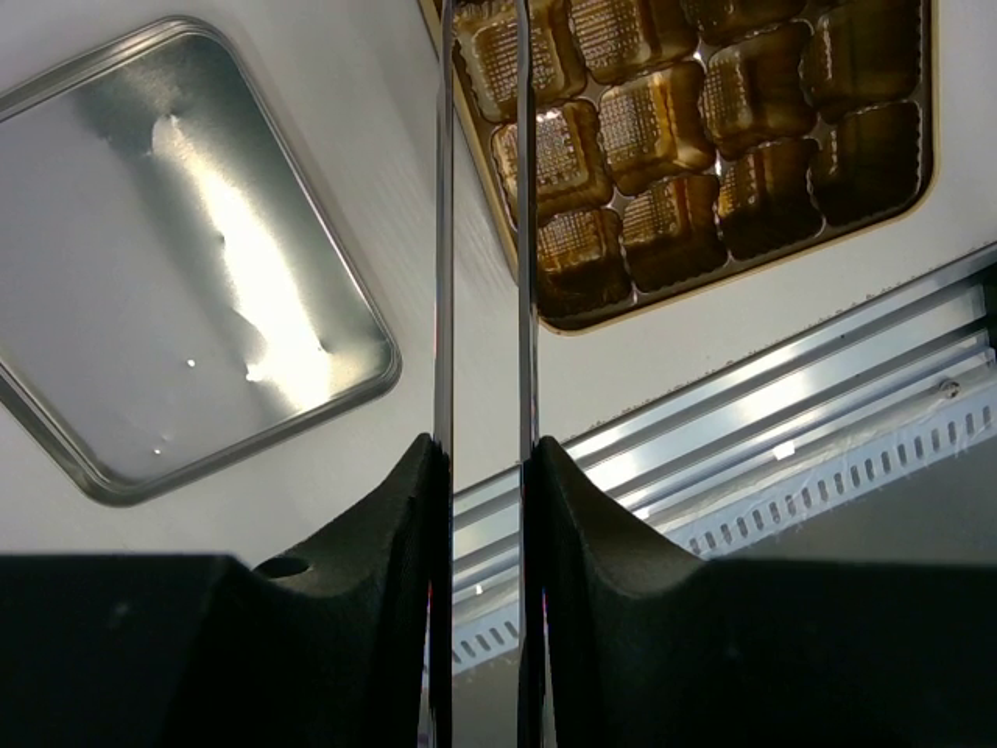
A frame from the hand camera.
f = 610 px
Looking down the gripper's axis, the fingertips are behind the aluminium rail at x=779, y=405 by thirteen centimetres.
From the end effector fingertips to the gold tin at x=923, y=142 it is twenty-three centimetres.
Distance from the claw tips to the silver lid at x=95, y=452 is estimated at twenty-seven centimetres.
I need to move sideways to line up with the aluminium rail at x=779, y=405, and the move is seventeen centimetres right.
